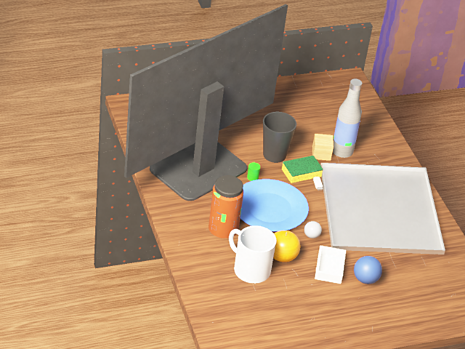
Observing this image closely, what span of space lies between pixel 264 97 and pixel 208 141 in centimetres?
22.3

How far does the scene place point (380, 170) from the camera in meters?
3.419

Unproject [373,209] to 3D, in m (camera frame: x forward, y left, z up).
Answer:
(3.301, -0.362, -0.089)

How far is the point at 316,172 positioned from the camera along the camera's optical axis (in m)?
3.361

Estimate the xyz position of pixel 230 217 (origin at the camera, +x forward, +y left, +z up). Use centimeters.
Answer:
(311.7, 0.4, -10.3)

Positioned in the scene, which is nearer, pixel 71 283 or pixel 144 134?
pixel 144 134

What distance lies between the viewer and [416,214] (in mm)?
3303

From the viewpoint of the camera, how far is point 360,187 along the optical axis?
11.025 ft

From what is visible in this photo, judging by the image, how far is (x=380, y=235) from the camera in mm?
3228

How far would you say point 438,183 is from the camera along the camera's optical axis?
175.52 inches

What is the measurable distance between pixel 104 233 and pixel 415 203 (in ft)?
3.415

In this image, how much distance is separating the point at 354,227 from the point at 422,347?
392 mm

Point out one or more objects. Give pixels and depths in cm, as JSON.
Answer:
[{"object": "cup", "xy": [277, 135], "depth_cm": 332.8}, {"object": "jar", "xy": [226, 206], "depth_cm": 309.1}]

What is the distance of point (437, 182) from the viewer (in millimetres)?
4463

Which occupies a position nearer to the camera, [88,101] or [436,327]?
[436,327]

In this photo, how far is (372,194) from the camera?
3344mm

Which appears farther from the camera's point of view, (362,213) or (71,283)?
(71,283)

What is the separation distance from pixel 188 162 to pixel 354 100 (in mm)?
463
